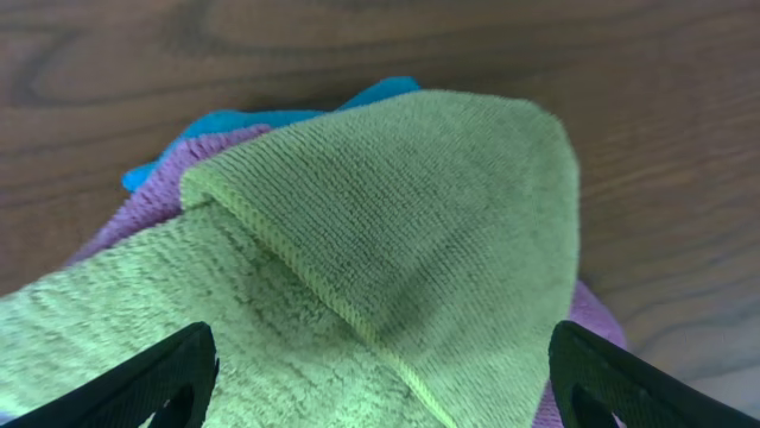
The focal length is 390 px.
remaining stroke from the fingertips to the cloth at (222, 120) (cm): 10
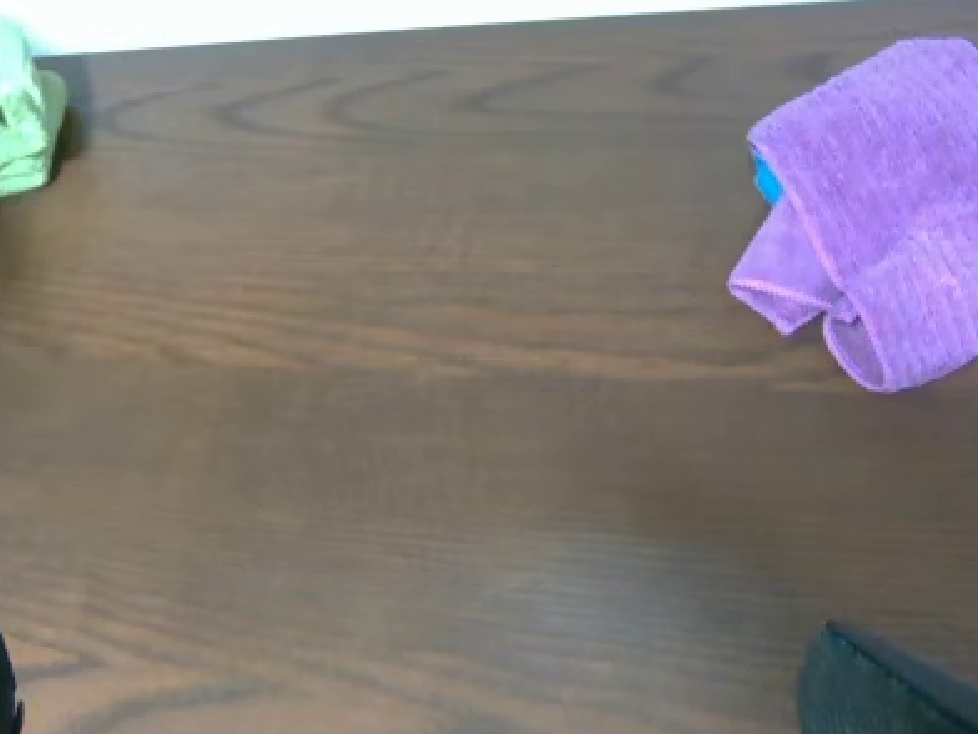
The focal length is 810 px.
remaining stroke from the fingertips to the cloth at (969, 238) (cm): 31
